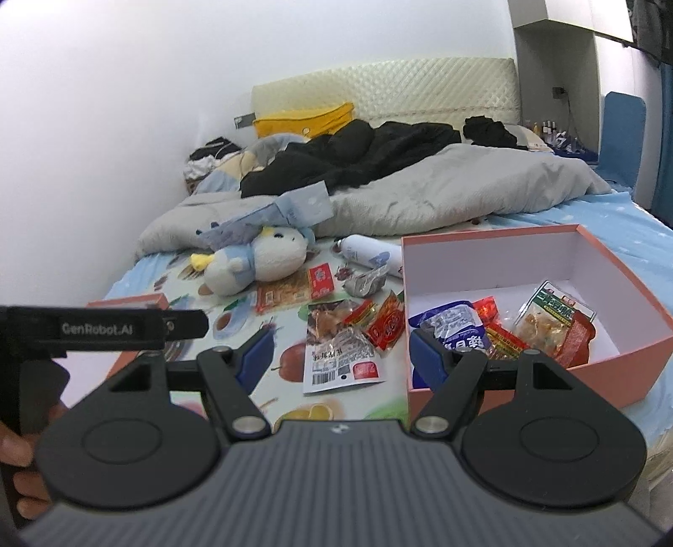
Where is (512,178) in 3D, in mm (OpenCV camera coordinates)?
(438, -214, 697)

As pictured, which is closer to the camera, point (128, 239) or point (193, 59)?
point (128, 239)

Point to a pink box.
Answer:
(630, 357)

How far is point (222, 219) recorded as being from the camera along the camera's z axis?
2.737 ft

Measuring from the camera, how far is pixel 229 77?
74.24 inches

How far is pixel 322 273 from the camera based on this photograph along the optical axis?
633 millimetres

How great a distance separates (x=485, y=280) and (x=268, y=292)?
415 mm

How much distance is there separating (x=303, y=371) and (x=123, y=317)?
353 millimetres

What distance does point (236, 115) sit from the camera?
6.667ft

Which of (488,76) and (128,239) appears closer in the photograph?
(128,239)

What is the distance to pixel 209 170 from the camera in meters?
1.827

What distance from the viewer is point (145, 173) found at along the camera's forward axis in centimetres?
145.2

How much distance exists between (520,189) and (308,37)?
1805mm

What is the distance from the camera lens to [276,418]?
36.1 cm

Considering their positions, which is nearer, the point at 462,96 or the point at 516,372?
the point at 516,372

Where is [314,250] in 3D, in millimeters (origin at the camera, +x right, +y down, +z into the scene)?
(-65, -25, 752)

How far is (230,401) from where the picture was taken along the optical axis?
6.4 centimetres

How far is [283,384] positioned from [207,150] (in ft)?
6.416
